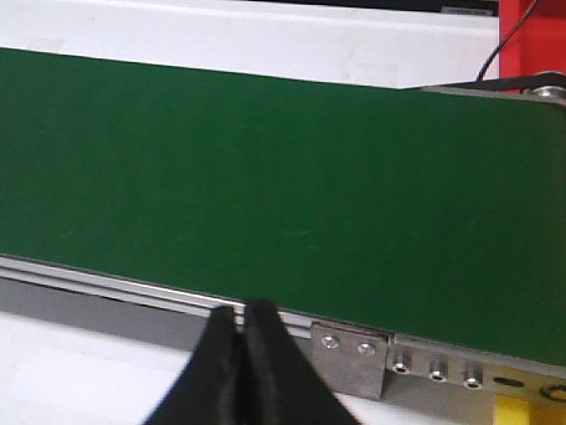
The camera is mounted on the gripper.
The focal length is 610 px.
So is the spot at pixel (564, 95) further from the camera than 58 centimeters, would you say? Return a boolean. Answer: False
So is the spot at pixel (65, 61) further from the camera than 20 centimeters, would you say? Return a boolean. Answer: True
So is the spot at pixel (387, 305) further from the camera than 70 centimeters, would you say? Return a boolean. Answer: False
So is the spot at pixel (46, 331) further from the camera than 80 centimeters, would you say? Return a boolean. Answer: False
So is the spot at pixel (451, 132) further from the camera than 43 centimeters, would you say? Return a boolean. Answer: False
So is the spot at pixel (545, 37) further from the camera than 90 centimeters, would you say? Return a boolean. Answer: False
